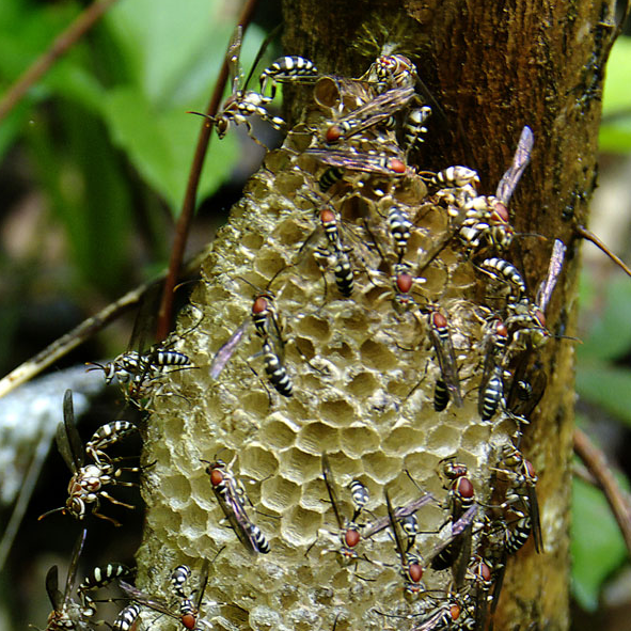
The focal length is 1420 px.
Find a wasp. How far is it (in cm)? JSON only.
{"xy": [91, 464], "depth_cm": 21.2}
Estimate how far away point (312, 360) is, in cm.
19.2
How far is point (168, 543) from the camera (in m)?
0.202
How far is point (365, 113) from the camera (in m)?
0.181
